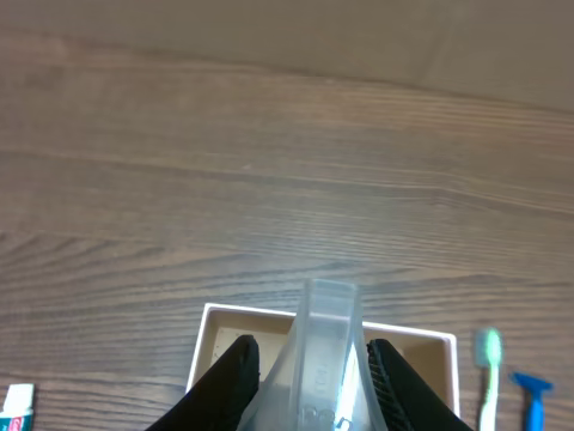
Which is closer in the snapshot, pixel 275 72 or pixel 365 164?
pixel 365 164

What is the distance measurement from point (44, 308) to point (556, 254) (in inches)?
21.30

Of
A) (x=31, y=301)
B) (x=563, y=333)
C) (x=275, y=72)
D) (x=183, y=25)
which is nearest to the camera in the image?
(x=31, y=301)

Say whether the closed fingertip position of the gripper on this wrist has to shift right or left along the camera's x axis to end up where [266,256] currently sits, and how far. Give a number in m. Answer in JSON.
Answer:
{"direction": "left", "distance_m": 0.027}

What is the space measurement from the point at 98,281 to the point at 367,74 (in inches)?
15.49

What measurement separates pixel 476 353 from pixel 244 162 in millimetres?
319

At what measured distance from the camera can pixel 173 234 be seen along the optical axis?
1.320 feet

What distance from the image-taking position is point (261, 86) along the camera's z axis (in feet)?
1.61

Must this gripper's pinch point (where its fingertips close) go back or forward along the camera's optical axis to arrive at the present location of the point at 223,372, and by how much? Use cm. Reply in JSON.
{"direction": "back", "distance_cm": 2.1}

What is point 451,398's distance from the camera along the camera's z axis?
0.27m

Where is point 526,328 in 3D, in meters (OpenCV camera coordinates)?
(0.256, 0.121, 0.393)

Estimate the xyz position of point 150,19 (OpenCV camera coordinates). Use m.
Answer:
(-0.155, -0.222, 0.452)

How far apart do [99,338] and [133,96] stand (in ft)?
0.89

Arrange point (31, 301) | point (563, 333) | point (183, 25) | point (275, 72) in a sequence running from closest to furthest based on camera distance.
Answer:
point (31, 301) → point (563, 333) → point (183, 25) → point (275, 72)

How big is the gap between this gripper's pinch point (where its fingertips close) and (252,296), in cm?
29.4

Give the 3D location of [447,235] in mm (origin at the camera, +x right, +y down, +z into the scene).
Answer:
(184, 23, 430)

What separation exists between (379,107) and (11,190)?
421mm

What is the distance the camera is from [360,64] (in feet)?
1.59

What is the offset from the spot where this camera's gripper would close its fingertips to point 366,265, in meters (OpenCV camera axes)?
(0.078, 0.019, 0.313)

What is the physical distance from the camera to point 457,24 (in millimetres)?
418

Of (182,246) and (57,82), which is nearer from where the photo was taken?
(182,246)

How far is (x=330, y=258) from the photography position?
0.41 meters

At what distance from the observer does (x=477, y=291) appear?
15.98 inches

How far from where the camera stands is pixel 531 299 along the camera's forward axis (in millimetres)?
407

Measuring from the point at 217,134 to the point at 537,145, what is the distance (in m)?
0.42

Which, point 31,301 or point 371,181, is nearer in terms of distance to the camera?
point 31,301

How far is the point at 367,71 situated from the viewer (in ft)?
1.62
